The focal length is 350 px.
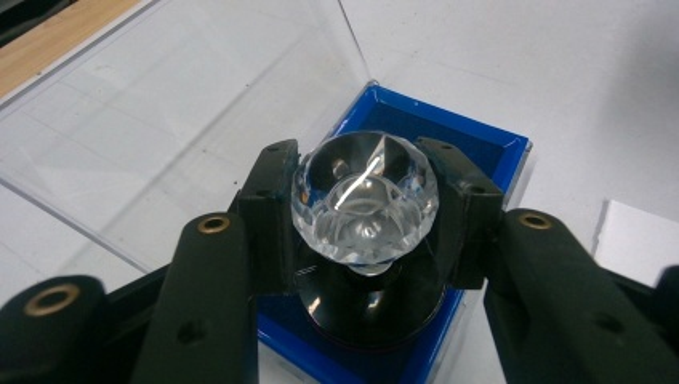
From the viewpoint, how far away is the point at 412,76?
210mm

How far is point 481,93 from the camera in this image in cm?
19.9

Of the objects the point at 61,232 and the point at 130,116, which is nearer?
the point at 61,232

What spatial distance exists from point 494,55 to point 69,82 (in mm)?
279

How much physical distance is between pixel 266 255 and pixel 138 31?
0.851ft

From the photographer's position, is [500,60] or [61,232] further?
[500,60]

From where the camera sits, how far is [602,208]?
156 mm

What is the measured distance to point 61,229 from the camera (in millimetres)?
172

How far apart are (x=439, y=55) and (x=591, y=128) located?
0.313ft

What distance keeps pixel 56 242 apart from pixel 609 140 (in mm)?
280

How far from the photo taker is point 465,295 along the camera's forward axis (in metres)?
0.129

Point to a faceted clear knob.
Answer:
(364, 199)

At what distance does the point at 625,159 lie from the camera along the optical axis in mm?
169

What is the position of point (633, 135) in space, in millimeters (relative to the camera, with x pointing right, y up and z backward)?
(150, 29, -176)

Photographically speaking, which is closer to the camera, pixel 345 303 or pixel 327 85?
pixel 345 303

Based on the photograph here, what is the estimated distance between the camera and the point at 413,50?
0.732ft

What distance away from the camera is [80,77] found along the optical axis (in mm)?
234

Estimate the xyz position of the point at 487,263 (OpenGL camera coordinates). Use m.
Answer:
(0.035, -0.017, -0.082)
